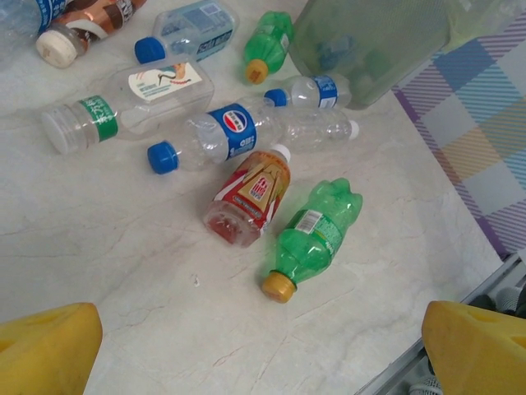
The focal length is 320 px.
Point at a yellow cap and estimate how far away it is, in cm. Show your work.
Position in the image: (278, 287)
Edges: (266, 279), (291, 296)
Apparent size = sqrt((291 - 266)**2 + (296 - 279)**2) = 30 px
True size ~ 2.9 cm
Depth = focal length * true size / apparent size = 320 * 2.9 / 30 = 30.9 cm
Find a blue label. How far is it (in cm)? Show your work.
Position in the image: (233, 117)
Edges: (226, 106), (244, 152)
Apparent size = sqrt((244 - 226)**2 + (152 - 106)**2) = 49 px
True size ~ 5.3 cm
Depth = focal length * true size / apparent size = 320 * 5.3 / 49 = 34.6 cm
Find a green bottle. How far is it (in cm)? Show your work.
Position in the image: (311, 239)
Edges: (288, 224), (333, 256)
Apparent size = sqrt((333 - 288)**2 + (256 - 224)**2) = 55 px
True size ~ 5.6 cm
Depth = focal length * true size / apparent size = 320 * 5.6 / 55 = 32.6 cm
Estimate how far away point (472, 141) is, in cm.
69.1
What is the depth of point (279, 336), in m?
0.317
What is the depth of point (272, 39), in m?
0.453
